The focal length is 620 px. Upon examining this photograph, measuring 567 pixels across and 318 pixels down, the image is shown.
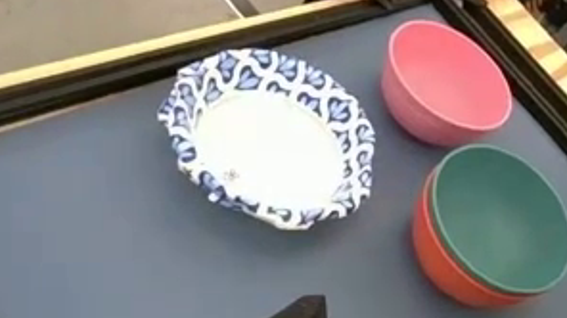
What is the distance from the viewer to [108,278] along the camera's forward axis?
1.567ft

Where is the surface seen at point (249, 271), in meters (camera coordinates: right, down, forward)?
(-0.025, 0.092, 0.517)

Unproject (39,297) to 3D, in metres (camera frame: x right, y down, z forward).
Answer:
(-0.161, 0.095, 0.454)

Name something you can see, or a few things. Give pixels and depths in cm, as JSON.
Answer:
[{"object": "red bowl", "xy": [443, 263], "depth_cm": 51.5}]

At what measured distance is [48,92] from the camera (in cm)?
54.6

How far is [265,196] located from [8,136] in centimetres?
19.9

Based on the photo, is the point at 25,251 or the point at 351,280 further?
the point at 351,280

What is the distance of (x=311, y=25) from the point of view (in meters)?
0.723

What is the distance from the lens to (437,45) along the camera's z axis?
699mm

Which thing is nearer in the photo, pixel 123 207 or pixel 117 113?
pixel 123 207

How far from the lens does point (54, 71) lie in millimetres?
558

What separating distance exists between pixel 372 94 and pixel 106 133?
0.288 m

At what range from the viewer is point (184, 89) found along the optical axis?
55.0 centimetres

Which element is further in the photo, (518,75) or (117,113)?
(518,75)

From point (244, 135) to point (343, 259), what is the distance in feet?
0.483

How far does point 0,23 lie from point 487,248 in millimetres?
1458

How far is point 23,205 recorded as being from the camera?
0.492 m

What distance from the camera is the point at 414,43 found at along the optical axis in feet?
2.260
